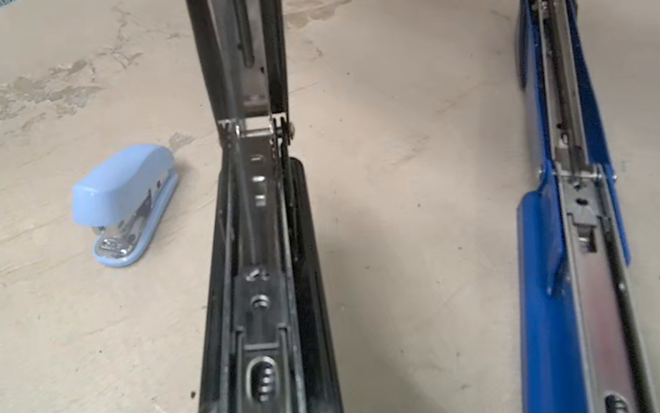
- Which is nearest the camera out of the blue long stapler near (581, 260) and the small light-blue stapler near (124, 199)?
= blue long stapler
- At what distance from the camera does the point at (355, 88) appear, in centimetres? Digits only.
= 29.5
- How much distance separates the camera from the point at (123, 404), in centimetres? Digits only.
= 18.4
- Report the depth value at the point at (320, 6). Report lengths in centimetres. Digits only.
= 36.8
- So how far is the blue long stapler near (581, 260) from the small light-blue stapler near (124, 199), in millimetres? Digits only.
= 182
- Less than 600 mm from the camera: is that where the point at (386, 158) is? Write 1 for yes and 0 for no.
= 1
